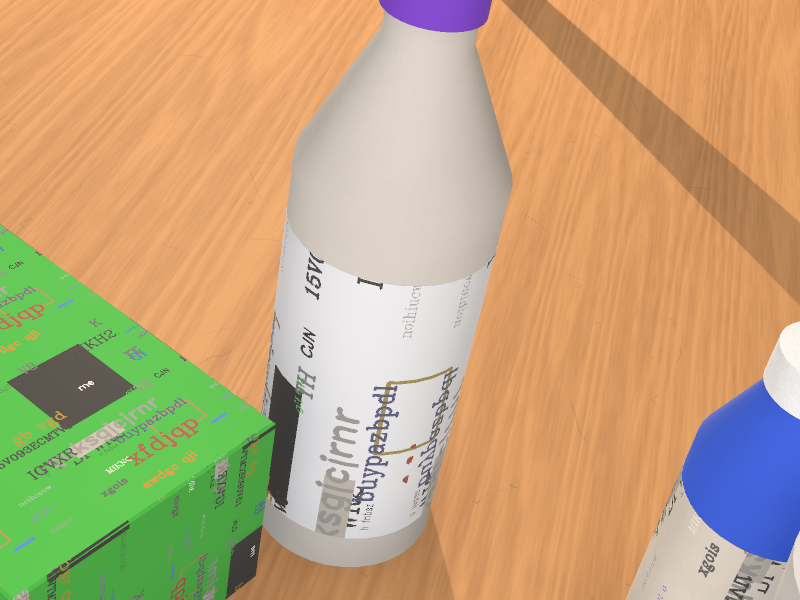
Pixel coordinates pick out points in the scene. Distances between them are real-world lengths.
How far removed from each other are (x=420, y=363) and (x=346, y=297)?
1.31 inches

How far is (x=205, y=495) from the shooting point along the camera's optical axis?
0.359 m

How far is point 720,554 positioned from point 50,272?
0.755ft

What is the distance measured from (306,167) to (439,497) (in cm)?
16.1

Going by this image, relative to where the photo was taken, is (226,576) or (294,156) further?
(226,576)

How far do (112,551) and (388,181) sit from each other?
125 mm

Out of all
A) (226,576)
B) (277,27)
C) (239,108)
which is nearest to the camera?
(226,576)

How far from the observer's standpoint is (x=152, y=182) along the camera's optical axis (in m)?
0.588

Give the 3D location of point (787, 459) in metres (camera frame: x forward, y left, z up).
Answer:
(0.335, -0.105, -0.043)

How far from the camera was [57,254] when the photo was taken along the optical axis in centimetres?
53.4

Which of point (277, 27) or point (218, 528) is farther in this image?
point (277, 27)

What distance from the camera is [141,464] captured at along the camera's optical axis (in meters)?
0.349

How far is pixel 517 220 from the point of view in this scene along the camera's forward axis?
0.613 m

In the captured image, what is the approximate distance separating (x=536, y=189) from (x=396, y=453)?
27.6 cm

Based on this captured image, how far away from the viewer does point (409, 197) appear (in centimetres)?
33.5

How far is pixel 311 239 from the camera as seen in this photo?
35.3 cm

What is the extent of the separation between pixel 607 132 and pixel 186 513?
0.418m

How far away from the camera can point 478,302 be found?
37.5 centimetres

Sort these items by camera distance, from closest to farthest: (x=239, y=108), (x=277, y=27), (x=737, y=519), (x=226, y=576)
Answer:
1. (x=737, y=519)
2. (x=226, y=576)
3. (x=239, y=108)
4. (x=277, y=27)

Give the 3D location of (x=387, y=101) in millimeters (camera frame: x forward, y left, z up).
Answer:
(331, 3, 53)

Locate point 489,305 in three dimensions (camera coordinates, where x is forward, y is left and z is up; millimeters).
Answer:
(554, -40, -2)

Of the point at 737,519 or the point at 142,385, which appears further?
the point at 142,385

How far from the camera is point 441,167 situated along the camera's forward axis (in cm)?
33.5
